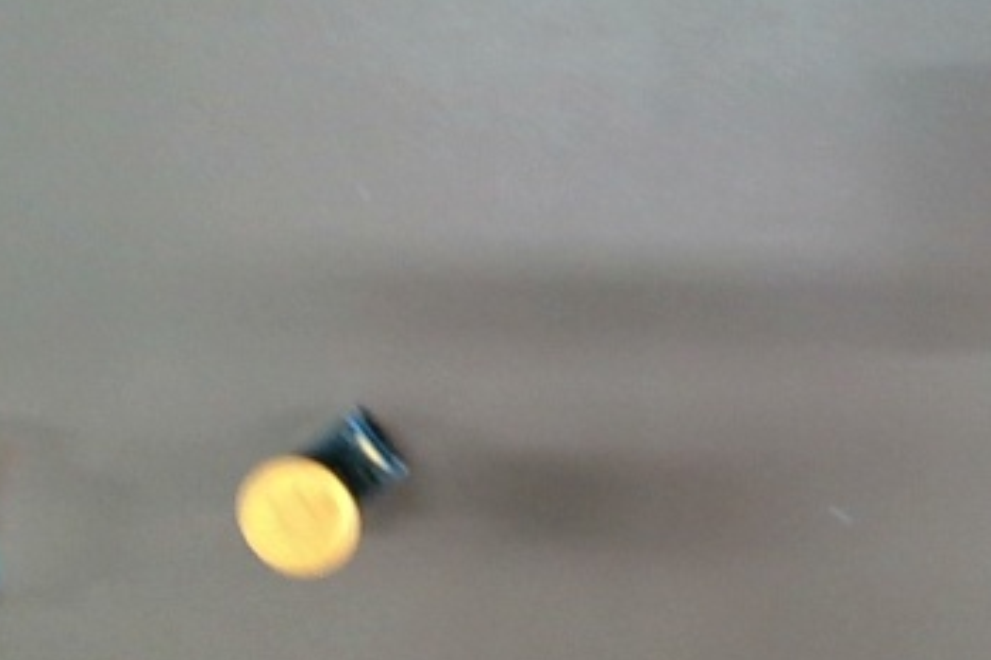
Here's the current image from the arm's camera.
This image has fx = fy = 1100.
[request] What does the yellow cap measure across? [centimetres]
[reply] ~4.2 centimeters
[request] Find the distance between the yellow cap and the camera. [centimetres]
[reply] ~36.3 centimeters
